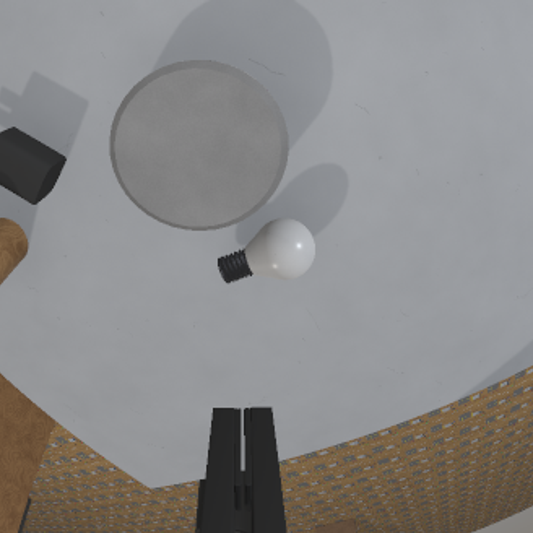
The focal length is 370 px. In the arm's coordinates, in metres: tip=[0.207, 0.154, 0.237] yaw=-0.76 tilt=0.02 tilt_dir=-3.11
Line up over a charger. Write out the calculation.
Charger: at (20, 163)
Spot straight below the gripper: (243, 223)
Offset right in the picture ~ -0.118 m
Offset up in the picture ~ 0.056 m
Picture right, in the arm's axes = (cos(yaw), sin(yaw)) = (cos(-0.76), sin(-0.76)) = (0.725, -0.689)
Picture up, in the arm's axes = (-sin(yaw), cos(yaw)) = (0.689, 0.725)
Move = offset right * picture right + offset up * picture up = -0.118 * (0.725, -0.689) + 0.056 * (0.689, 0.725) = (-0.047, 0.122) m
Target = tip + move = (0.207, 0.154) + (-0.047, 0.122) = (0.160, 0.276) m
Length of the move = sqrt((-0.047)**2 + 0.122**2) = 0.131 m
Lined up already (within 0.02 m)? 0.131 >= 0.02, so no
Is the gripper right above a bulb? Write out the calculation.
Bulb: at (272, 252)
Spot straight below the gripper: (243, 223)
Offset right in the picture ~ 0.015 m
Offset up in the picture ~ -0.002 m
Picture right, in the arm's axes = (cos(yaw), sin(yaw)) = (cos(-0.76), sin(-0.76)) = (0.725, -0.689)
Picture up, in the arm's axes = (-sin(yaw), cos(yaw)) = (0.689, 0.725)
Move = offset right * picture right + offset up * picture up = 0.015 * (0.725, -0.689) + (-0.002) * (0.689, 0.725) = (0.009, -0.012) m
Target = tip + move = (0.207, 0.154) + (0.009, -0.012) = (0.216, 0.142) m
Length of the move = sqrt(0.009**2 + (-0.012)**2) = 0.015 m
Lined up (within 0.02 m)? 0.015 < 0.02, so yes
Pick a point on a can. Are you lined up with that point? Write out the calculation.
Can: at (199, 145)
Spot straight below the gripper: (243, 223)
Offset right in the picture ~ -0.020 m
Offset up in the picture ~ 0.056 m
Picture right, in the arm's axes = (cos(yaw), sin(yaw)) = (cos(-0.76), sin(-0.76)) = (0.725, -0.689)
Picture up, in the arm's axes = (-sin(yaw), cos(yaw)) = (0.689, 0.725)
Move = offset right * picture right + offset up * picture up = -0.020 * (0.725, -0.689) + 0.056 * (0.689, 0.725) = (0.024, 0.054) m
Target = tip + move = (0.207, 0.154) + (0.024, 0.054) = (0.231, 0.208) m
Length of the move = sqrt(0.024**2 + 0.054**2) = 0.059 m
Lined up (within 0.02 m)? 0.059 >= 0.02, so no
